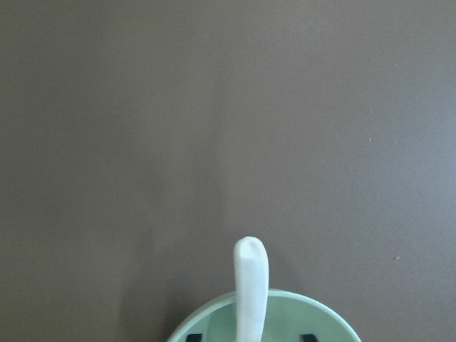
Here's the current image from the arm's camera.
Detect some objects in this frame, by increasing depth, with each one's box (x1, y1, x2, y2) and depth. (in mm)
light green bowl: [167, 289, 361, 342], 220 mm
white spoon: [234, 237, 269, 342], 229 mm

